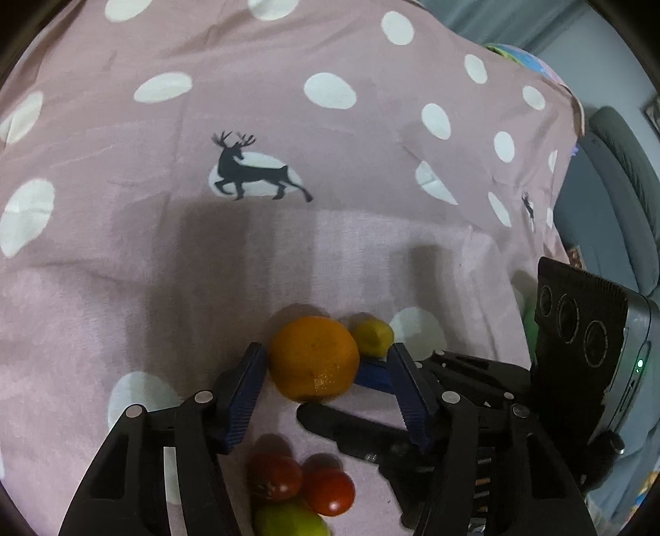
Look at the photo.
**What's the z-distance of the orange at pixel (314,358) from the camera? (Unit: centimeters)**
11.0 cm, roughly.

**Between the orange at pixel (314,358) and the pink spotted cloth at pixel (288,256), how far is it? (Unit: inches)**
roughly 2.5 in

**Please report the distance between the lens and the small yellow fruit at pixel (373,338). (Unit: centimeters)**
14.9 cm from the camera.

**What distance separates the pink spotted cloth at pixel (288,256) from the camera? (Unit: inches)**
Around 5.7 in.

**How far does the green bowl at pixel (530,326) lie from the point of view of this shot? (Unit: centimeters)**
Roughly 23.2 cm.

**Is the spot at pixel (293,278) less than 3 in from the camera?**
no

